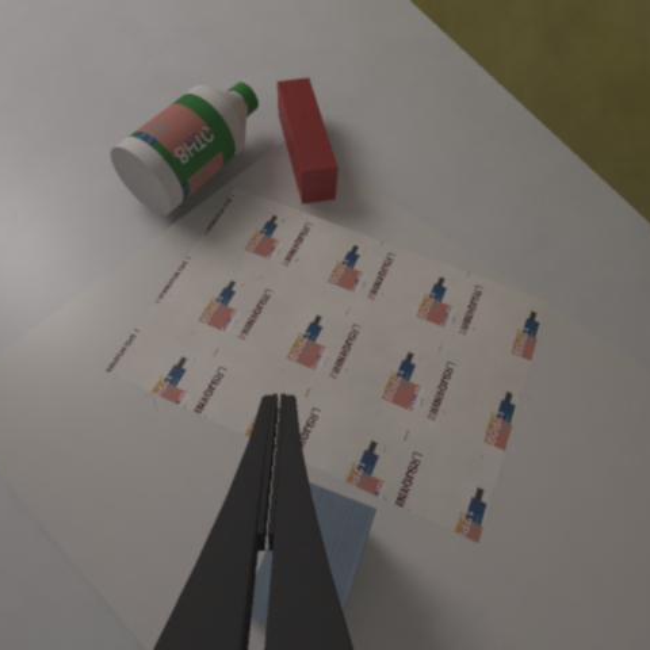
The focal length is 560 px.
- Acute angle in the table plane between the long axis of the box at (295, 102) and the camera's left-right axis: 77 deg
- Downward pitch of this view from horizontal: 60 deg
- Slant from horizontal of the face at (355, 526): 0 deg
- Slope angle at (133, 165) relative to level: 90 deg
